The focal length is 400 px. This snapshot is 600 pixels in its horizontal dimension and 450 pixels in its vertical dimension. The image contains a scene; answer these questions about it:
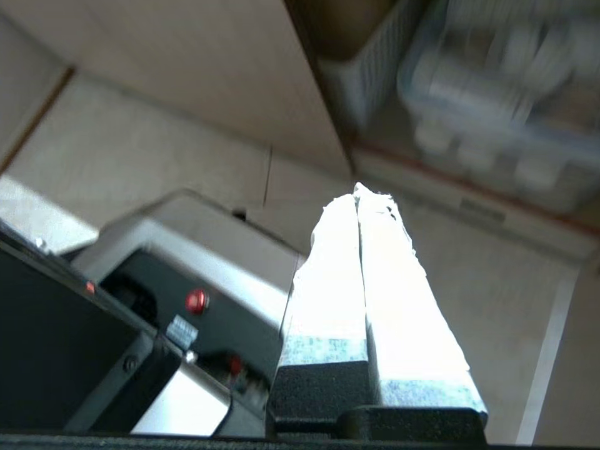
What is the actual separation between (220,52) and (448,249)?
1.604ft

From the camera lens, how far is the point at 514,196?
60.1 centimetres

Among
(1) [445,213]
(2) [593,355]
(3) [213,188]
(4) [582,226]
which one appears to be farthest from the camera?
(3) [213,188]

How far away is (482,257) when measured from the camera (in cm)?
68.7

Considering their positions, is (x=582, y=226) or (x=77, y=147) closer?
(x=582, y=226)

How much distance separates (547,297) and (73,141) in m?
1.11

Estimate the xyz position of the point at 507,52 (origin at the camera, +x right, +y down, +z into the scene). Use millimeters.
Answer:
(255, -212, 479)

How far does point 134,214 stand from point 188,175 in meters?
0.31

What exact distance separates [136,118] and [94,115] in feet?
0.44

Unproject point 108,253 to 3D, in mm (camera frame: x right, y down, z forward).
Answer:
(-282, 42, 616)

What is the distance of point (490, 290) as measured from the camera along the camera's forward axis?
0.67m

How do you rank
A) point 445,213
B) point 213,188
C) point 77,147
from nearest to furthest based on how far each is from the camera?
point 445,213
point 213,188
point 77,147

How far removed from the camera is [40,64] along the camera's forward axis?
41.76 inches

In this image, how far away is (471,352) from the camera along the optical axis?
2.130 ft

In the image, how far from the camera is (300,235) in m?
0.80

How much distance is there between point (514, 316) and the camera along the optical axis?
2.112ft

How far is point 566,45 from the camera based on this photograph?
17.94 inches

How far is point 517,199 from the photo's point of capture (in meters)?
0.60

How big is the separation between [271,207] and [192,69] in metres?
0.31

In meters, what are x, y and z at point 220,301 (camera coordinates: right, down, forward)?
(-0.105, 0.102, 0.544)

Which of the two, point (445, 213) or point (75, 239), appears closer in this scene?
point (445, 213)

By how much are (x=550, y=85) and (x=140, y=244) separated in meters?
0.59

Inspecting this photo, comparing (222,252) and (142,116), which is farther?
(142,116)
